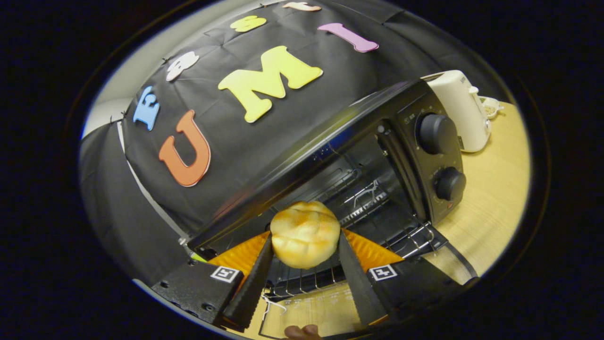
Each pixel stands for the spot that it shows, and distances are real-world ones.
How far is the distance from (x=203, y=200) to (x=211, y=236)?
1.810 feet

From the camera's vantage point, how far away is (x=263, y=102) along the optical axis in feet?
1.540

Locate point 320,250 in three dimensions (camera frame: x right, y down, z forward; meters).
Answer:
(0.012, 0.068, 0.110)

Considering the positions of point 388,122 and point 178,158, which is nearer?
point 388,122

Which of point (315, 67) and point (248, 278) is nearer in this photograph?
point (248, 278)

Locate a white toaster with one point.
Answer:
(464, 109)

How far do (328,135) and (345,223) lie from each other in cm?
18.6

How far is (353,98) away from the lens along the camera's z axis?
0.433 metres

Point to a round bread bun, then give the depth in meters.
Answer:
(305, 233), 0.116 meters

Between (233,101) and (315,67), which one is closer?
(315,67)

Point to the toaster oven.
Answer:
(377, 141)

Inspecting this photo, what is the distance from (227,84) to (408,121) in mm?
673

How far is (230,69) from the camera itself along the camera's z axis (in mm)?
450

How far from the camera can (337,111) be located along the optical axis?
0.445 meters

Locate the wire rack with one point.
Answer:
(364,198)

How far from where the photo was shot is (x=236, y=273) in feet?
0.200

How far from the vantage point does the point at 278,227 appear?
0.127 meters

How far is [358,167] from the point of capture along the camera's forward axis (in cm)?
29.2

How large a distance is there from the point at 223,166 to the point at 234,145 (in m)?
0.099

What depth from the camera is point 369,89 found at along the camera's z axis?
422mm

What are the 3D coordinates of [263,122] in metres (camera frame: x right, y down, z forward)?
(-0.143, -0.208, 0.480)
